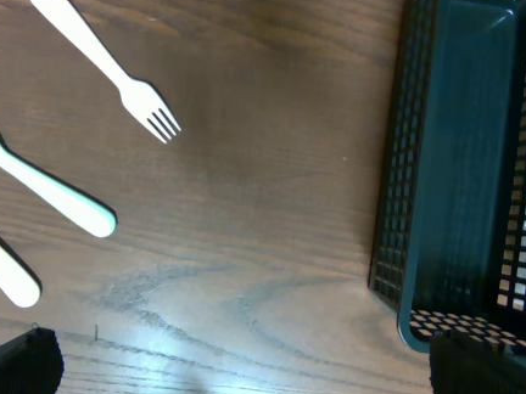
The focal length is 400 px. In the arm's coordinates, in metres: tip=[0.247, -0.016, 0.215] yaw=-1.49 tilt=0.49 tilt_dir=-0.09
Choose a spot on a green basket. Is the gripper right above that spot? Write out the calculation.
Green basket: at (480, 174)
Where the gripper would land: (211, 259)
Gap right in the image ≈ 0.228 m
Gap up in the image ≈ 0.074 m
Image right, in the arm's axes = (cos(yaw), sin(yaw)) = (cos(-1.49), sin(-1.49)) = (0.081, -0.997)
Image up, in the arm's axes = (-sin(yaw), cos(yaw)) = (0.997, 0.081)
Move = gap right × image right + gap up × image up = 0.228 × (0.081, -0.997) + 0.074 × (0.997, 0.081) = (0.092, -0.221) m
Goal = tip + move = (0.247, -0.016) + (0.092, -0.221) = (0.339, -0.237) m
Length of the move = √(0.092² + (-0.221)²) = 0.239 m
Lined up (within 0.02 m)? 0.239 ≥ 0.02, so no
